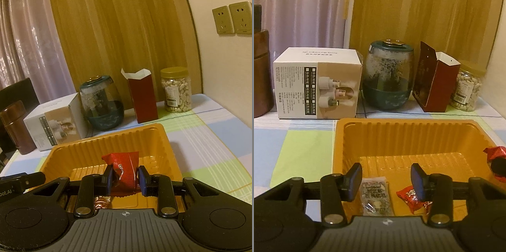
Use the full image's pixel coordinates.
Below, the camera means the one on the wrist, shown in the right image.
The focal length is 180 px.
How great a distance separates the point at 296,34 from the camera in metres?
1.108

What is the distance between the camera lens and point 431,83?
435 millimetres

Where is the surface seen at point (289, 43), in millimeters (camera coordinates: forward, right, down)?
(1124, -676, -602)

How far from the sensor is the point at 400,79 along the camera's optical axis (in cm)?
40.4

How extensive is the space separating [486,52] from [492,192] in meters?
0.655

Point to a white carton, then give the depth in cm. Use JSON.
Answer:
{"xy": [318, 85], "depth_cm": 34.9}

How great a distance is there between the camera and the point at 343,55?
37.5 centimetres

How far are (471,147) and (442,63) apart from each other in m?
0.212

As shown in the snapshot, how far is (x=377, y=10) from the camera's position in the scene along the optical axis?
417 millimetres

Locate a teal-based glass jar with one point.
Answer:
[388,75]

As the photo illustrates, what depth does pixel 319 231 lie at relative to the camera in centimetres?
5.5

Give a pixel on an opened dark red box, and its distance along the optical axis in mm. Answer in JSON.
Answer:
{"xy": [434, 83], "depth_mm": 431}

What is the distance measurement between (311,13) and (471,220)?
136.2cm

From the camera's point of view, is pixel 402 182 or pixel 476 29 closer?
pixel 402 182

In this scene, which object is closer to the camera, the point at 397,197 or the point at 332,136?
the point at 397,197

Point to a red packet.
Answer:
(411, 197)

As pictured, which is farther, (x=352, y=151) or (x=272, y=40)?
(x=272, y=40)

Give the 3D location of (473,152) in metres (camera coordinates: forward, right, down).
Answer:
(0.321, 0.182, 0.053)

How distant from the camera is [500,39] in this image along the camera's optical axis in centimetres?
50.1

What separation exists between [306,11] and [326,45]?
305 mm

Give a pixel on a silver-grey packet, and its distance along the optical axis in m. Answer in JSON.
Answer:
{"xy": [374, 196], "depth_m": 0.231}

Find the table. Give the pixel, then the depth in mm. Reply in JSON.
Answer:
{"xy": [258, 153], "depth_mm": 280}

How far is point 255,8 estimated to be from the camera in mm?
516
